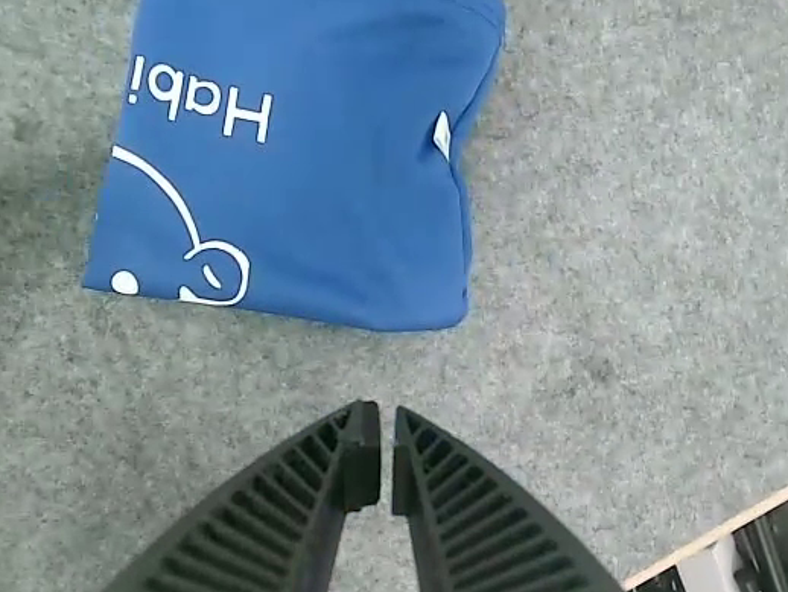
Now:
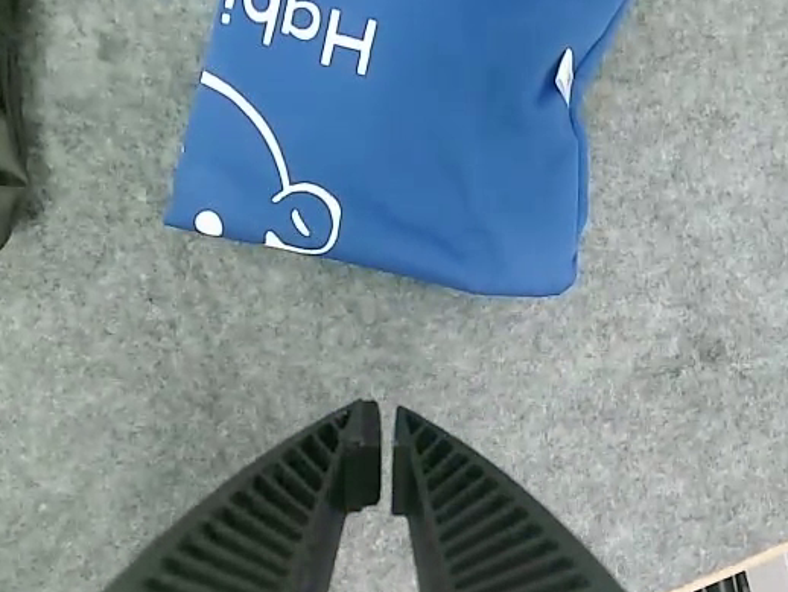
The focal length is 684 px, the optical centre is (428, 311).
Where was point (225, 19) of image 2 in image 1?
[132, 99]
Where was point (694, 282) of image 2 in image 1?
[578, 309]
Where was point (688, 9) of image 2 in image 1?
[547, 75]
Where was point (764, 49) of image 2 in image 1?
[615, 105]
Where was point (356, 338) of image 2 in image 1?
[273, 382]
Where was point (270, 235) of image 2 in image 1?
[183, 290]
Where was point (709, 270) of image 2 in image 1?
[591, 298]
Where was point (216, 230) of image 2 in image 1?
[132, 289]
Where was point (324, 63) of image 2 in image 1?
[226, 134]
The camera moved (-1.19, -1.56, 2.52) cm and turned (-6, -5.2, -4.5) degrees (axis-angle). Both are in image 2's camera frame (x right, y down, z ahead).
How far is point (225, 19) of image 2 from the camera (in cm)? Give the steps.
In image 1: (132, 99)
Lens distortion: small
Without the rotation = (132, 99) rotated by (6, 5.2, 4.5) degrees = (213, 6)
Parallax in y = 6 − 19 = -13 px
Pixels from centre = 6 − 311 = -305 px
Depth = (focal length × move down − pixels from centre × move ahead) ÷ parallax = (684 × (-1.56) − (-305) × 2.52) ÷ (-13) = (-1067.04 − (-768.6)) ÷ (-13) = -298.44 ÷ (-13) = 23.0 cm
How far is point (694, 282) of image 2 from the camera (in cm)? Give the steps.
In image 1: (578, 309)
Lens distortion: small
Without the rotation = (578, 309) rotated by (6, 5.2, 4.5) degrees = (648, 251)
Parallax in x = 648 − 694 = -46 px
Pixels from centre = 648 − 428 = 220 px
Depth = (focal length × move right − pixels from centre × move ahead) ÷ parallax = (684 × (-1.19) − 220 × 2.52) ÷ (-46) = (-813.96 − 554.4) ÷ (-46) = -1368.36 ÷ (-46) = 29.7 cm
